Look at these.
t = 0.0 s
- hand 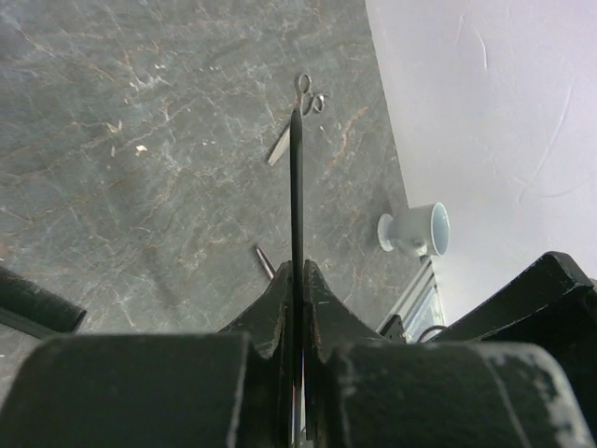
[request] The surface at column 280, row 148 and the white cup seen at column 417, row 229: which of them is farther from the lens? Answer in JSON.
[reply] {"answer": "white cup seen at column 417, row 229"}
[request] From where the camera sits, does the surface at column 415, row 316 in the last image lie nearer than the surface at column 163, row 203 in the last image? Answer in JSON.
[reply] {"answer": false}
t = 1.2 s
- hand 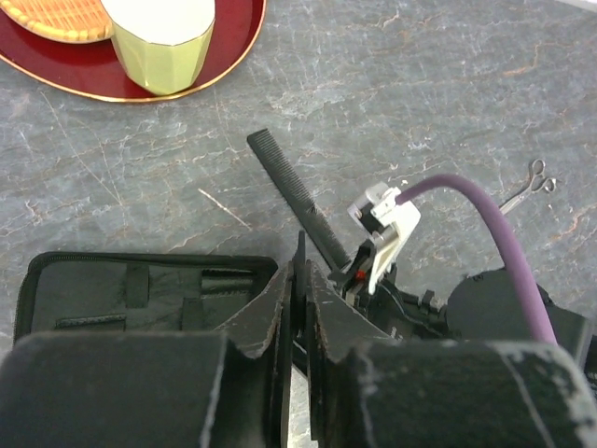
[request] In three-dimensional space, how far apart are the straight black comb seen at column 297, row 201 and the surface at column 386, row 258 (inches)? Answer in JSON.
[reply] {"answer_in": 6}
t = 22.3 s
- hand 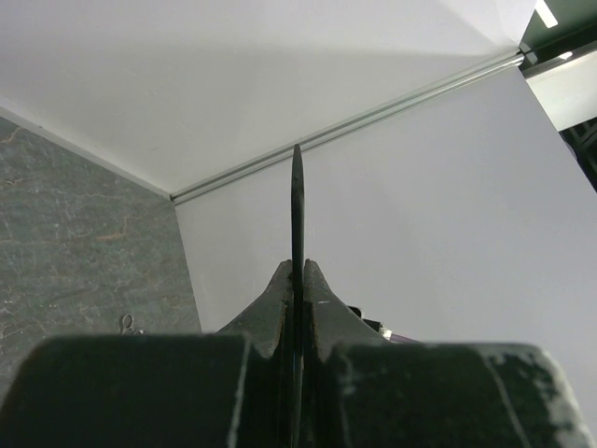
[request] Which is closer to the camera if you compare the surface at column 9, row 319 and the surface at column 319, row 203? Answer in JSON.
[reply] {"answer": "surface at column 9, row 319"}
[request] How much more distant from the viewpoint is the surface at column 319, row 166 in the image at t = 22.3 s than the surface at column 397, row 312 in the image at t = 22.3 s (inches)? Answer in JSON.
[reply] {"answer_in": 5}
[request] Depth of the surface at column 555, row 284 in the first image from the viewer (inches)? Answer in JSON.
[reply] {"answer_in": 6}
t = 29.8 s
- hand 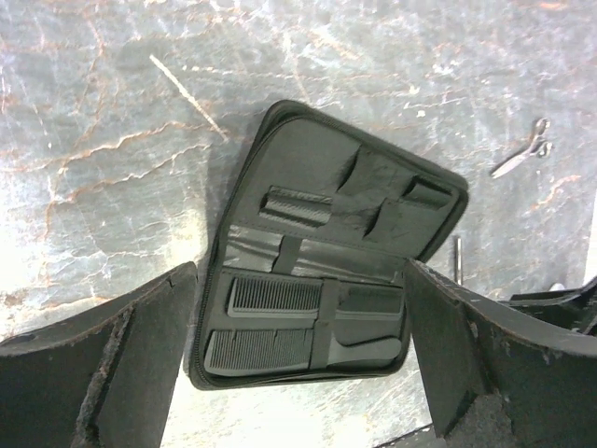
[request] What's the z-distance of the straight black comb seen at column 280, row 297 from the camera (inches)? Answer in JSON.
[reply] {"answer_in": 11}
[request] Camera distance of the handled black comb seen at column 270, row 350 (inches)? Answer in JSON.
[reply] {"answer_in": 11}
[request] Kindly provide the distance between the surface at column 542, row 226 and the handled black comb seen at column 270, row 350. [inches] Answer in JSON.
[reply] {"answer_in": 19}
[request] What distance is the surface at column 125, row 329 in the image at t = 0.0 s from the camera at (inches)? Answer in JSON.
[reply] {"answer_in": 11}
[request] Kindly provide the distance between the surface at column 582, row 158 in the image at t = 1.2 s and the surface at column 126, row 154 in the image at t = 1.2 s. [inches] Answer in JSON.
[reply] {"answer_in": 27}
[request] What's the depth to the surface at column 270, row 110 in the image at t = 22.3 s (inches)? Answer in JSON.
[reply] {"answer_in": 31}
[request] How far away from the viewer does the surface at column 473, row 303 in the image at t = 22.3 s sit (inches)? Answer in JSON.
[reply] {"answer_in": 30}
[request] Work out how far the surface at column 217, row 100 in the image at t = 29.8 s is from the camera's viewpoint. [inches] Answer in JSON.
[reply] {"answer_in": 10}
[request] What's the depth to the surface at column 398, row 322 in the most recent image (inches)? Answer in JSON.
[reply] {"answer_in": 14}
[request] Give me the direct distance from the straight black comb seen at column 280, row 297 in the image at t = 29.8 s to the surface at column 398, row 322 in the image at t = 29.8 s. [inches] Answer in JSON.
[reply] {"answer_in": 6}
